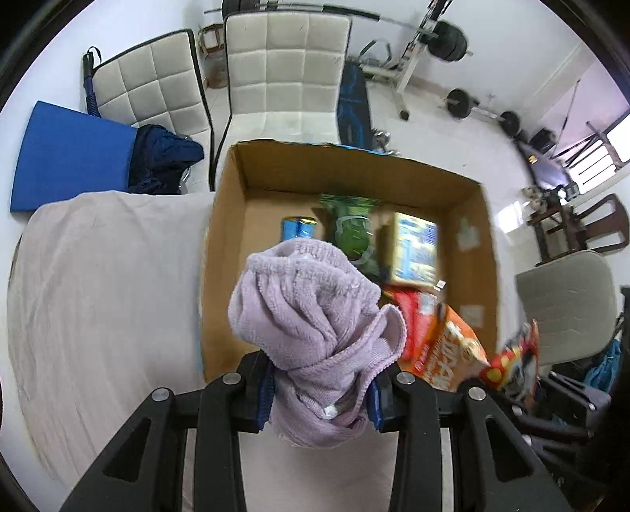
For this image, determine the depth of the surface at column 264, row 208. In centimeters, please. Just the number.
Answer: 33.8
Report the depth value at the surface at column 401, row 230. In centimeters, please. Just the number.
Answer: 29.4
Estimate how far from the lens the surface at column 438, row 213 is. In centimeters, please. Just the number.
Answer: 35.9
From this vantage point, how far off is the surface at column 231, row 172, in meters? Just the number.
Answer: 0.257
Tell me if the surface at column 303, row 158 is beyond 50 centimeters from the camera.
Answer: no
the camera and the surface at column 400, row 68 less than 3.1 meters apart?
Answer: yes
